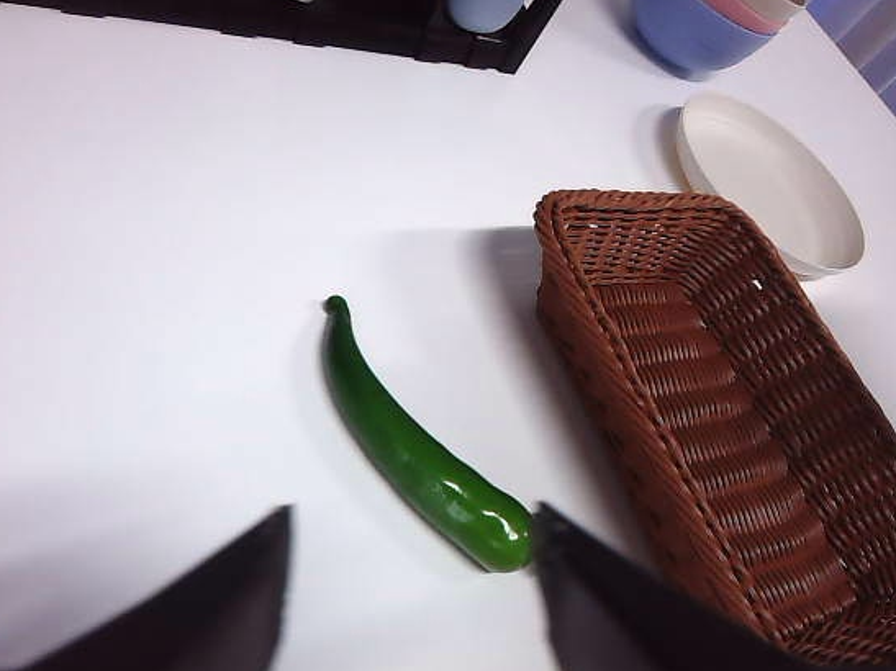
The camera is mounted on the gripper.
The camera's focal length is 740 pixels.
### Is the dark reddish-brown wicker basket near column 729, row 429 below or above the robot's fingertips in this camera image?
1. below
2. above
2.

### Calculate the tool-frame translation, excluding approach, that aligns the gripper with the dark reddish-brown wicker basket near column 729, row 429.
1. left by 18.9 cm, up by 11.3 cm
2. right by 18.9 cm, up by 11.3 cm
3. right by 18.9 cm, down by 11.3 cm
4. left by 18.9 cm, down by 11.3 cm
3.

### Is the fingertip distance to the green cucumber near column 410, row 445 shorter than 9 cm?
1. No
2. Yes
1.

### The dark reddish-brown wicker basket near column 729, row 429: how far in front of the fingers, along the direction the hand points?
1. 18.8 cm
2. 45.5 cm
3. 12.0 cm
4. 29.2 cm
4.

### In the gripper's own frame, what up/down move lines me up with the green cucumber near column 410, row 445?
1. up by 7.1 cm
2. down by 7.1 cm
2.

